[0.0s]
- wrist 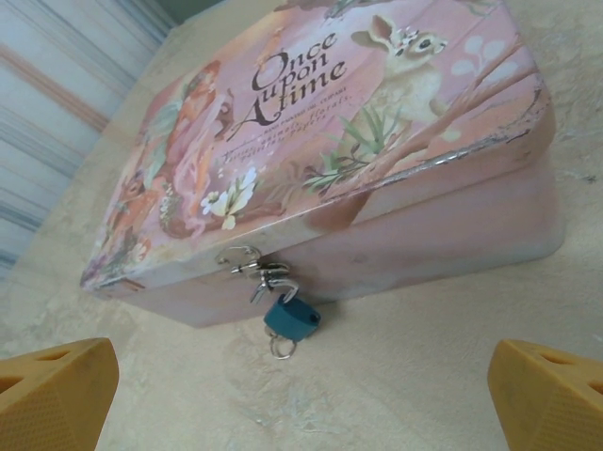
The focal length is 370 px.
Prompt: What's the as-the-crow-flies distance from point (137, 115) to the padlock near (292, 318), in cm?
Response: Approx. 53.5 centimetres

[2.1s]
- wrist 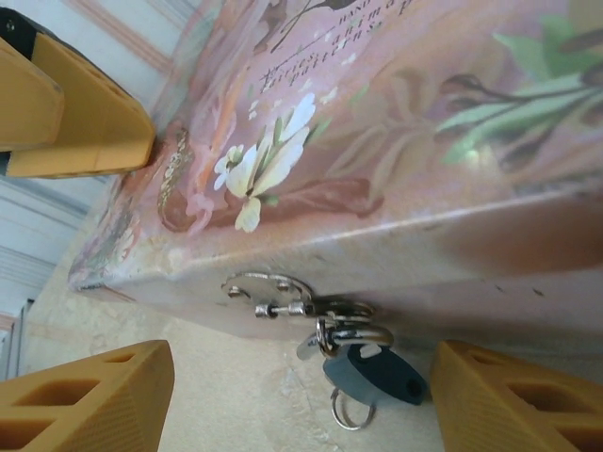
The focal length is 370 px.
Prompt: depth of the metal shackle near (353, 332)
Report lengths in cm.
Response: Approx. 8.2 centimetres

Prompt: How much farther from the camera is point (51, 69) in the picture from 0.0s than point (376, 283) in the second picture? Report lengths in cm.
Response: 60.0 centimetres

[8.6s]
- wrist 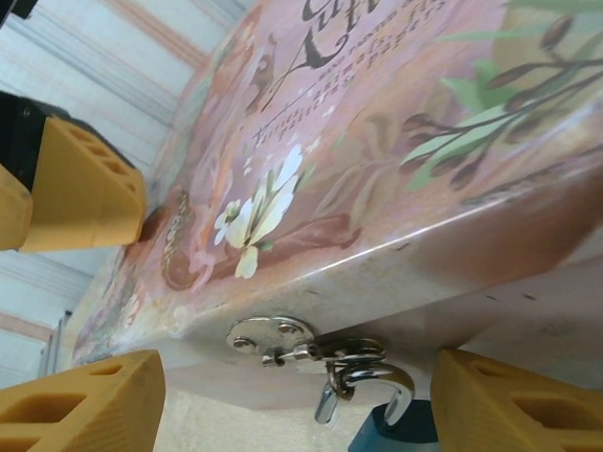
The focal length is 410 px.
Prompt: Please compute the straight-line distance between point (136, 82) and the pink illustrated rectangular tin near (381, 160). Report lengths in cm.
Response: Approx. 67.8 centimetres

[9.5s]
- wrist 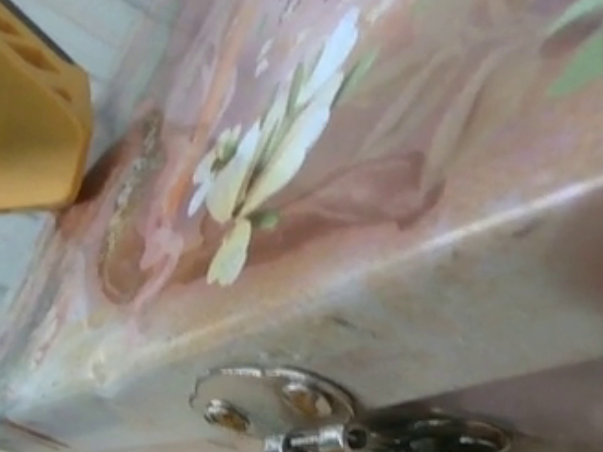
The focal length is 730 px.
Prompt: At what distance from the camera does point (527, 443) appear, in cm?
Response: Approx. 8.0 centimetres

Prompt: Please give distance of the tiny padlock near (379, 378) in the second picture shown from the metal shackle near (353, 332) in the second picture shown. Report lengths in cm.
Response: Approx. 3.1 centimetres

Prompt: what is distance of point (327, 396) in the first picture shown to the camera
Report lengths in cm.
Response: Approx. 18.7 centimetres

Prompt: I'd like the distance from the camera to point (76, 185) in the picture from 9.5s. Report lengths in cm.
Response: Approx. 15.3 centimetres

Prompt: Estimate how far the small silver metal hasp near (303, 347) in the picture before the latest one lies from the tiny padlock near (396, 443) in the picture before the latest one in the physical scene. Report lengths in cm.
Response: Approx. 4.1 centimetres

